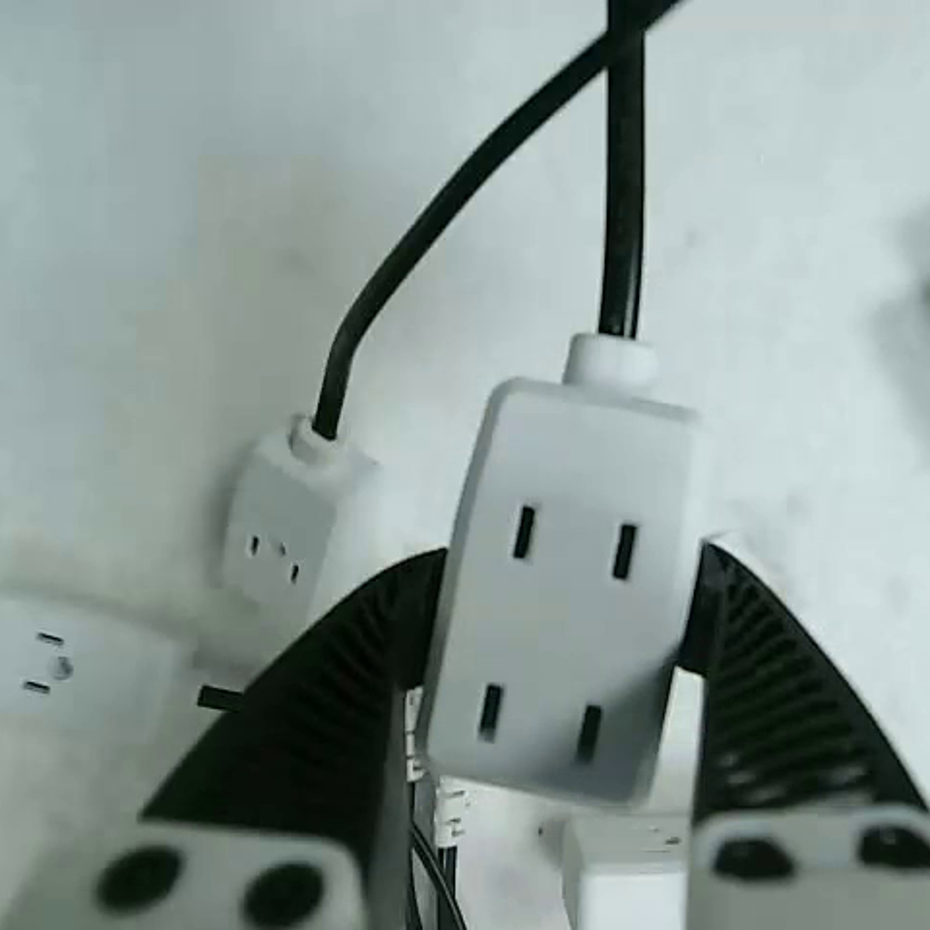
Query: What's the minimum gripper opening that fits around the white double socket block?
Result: 1.3 in.
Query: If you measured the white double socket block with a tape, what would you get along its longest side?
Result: 2.4 in.
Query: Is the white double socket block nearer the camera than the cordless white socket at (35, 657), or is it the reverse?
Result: The white double socket block.
